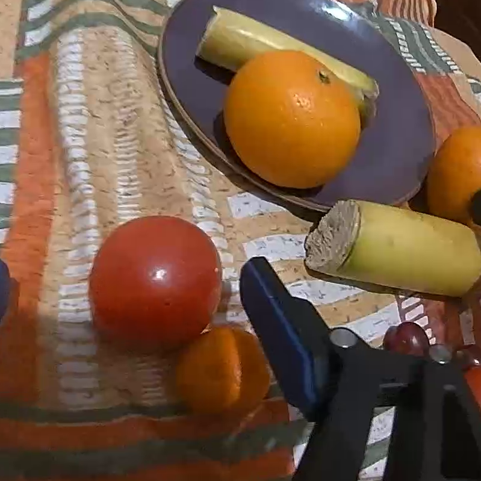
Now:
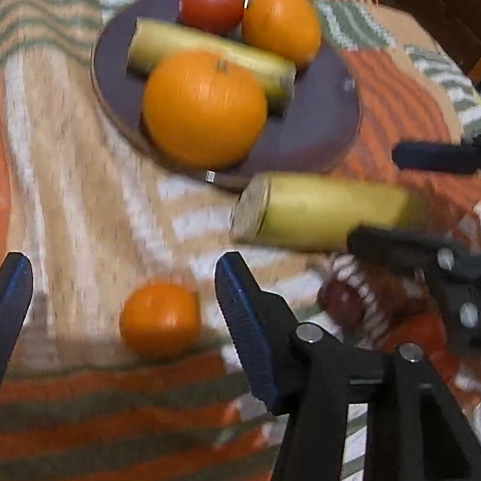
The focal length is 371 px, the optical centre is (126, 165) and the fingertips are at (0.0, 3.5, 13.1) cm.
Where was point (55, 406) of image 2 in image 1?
[95, 456]
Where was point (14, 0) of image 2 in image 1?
out of view
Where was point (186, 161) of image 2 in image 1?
[267, 176]
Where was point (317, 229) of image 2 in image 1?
[400, 267]
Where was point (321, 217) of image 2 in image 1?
[406, 255]
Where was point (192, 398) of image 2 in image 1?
[250, 448]
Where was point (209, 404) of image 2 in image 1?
[267, 454]
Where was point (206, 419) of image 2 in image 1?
[262, 472]
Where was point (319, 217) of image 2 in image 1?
[404, 255]
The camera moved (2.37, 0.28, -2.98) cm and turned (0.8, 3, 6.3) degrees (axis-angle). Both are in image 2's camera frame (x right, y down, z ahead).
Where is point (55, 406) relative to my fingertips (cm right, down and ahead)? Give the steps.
Same point in image 1: (95, 456)
Lens distortion: too large to triangulate
Depth by eye ≈ 12.5 cm
Right of the camera ≈ -2.9 cm
Down from the camera ≈ 9.8 cm
Offset = (right, down, depth) − fingertips = (-2.9, 9.8, 12.5) − (0.0, 3.5, 13.1) = (-2.9, 6.3, -0.6) cm
If I closed now, would that point be between the fingertips? no
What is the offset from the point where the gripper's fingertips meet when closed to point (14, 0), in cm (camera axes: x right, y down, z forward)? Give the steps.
Same point in image 1: out of view, so can't triangulate
Depth by eye ≈ 25.6 cm
Right of the camera ≈ -8.6 cm
Down from the camera ≈ -12.6 cm
Offset = (right, down, depth) − fingertips = (-8.6, -12.6, 25.6) − (0.0, 3.5, 13.1) = (-8.6, -16.1, 12.5) cm
If I closed now, would that point be between the fingertips? no
